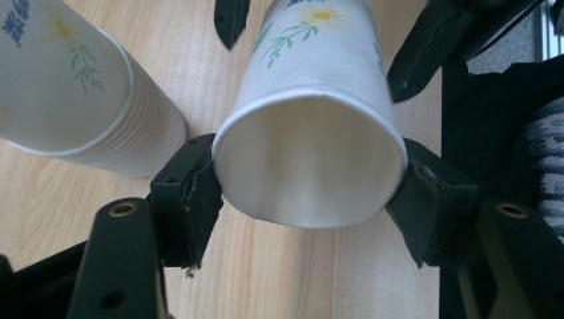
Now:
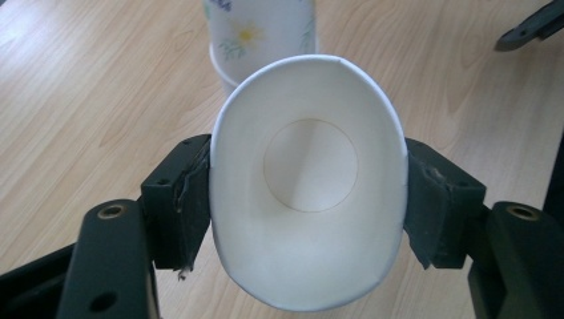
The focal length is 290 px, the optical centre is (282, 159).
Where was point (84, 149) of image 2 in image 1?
out of view
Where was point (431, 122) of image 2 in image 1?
hidden
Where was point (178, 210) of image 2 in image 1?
on the gripper
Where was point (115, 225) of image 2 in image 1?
on the gripper
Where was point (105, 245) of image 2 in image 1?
on the gripper
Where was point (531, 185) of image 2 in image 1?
[427, 123]
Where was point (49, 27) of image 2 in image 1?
out of view
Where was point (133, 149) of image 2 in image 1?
out of view
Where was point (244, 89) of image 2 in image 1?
moved
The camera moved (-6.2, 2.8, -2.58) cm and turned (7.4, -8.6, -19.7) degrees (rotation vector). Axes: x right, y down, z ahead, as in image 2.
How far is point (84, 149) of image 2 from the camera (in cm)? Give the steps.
Match in image 1: out of view, so can't triangulate
Depth by eye ≈ 27.7 cm
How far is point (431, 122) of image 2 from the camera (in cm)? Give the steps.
Match in image 1: hidden, so can't triangulate
Depth by eye ≈ 27.9 cm
